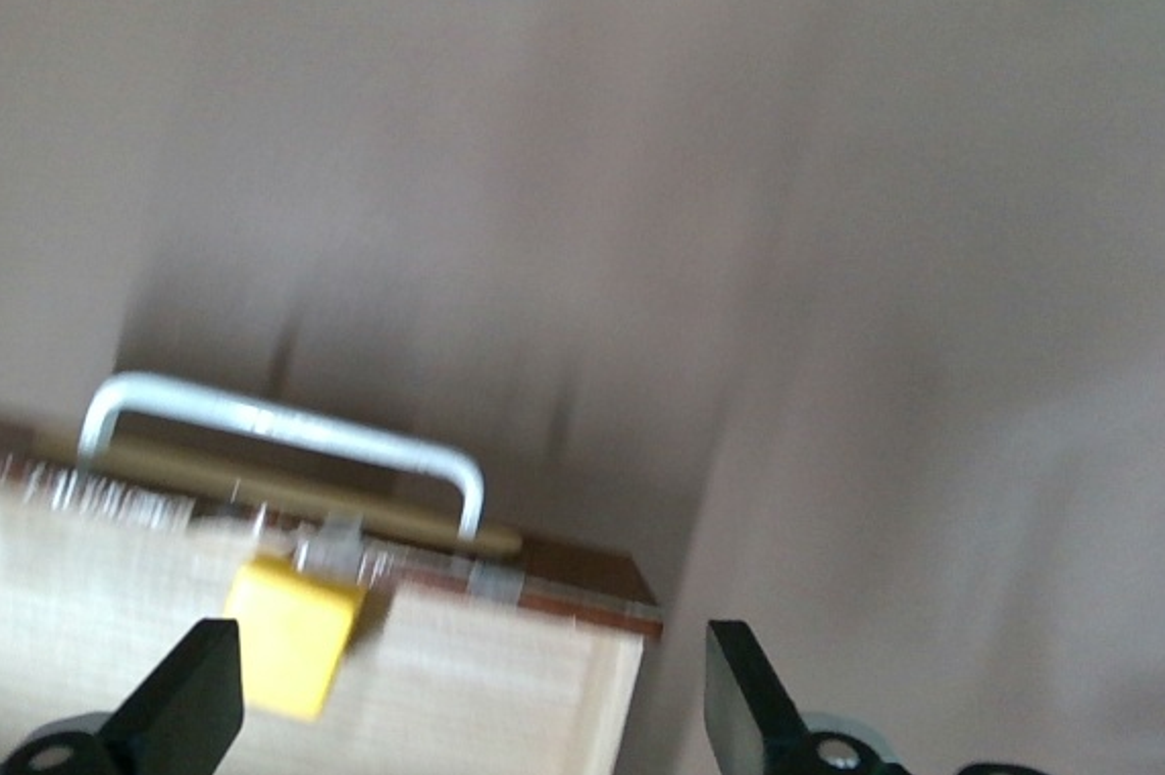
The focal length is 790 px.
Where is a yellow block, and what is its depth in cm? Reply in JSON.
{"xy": [294, 633], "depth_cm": 31.8}
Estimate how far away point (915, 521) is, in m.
0.490
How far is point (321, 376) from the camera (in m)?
0.469
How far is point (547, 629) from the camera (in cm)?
36.9
